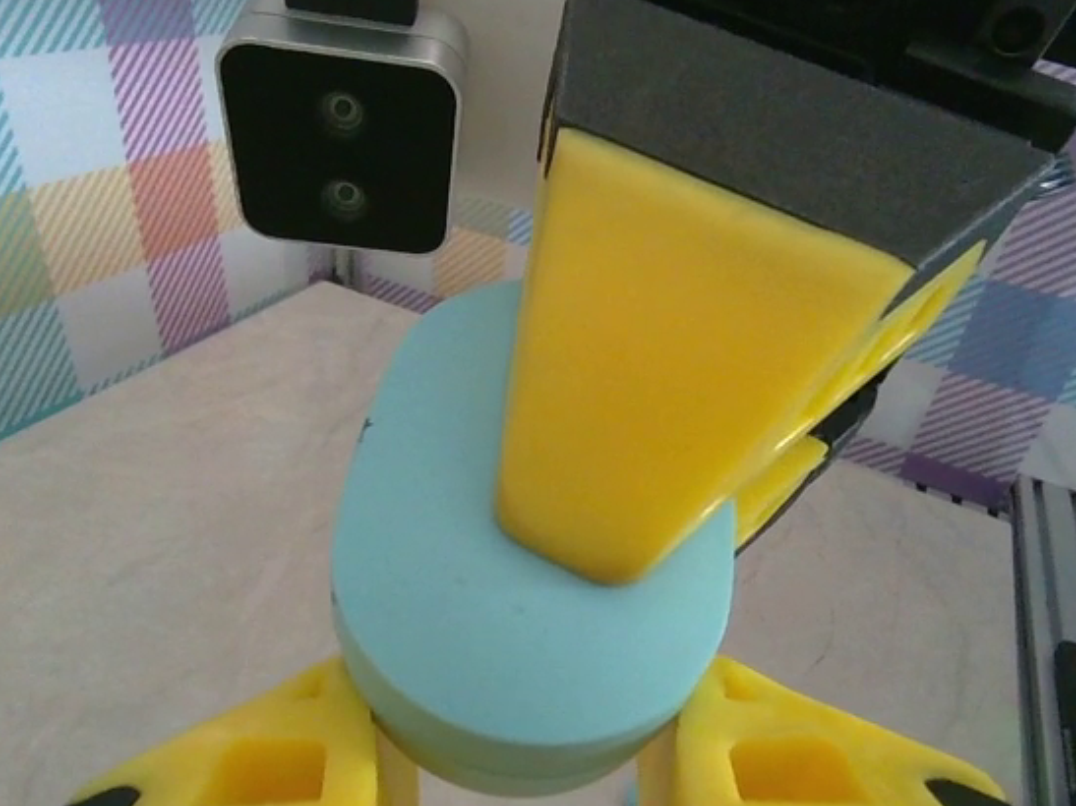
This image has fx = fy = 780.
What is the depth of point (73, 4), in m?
0.550
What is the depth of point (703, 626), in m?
0.074
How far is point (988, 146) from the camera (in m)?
0.072
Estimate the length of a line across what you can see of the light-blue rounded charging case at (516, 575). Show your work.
Actual size ≈ 4.2 cm
Endpoints: (368, 419), (660, 727)
Apparent size = √((660 - 368)² + (727 - 419)²) = 424 px
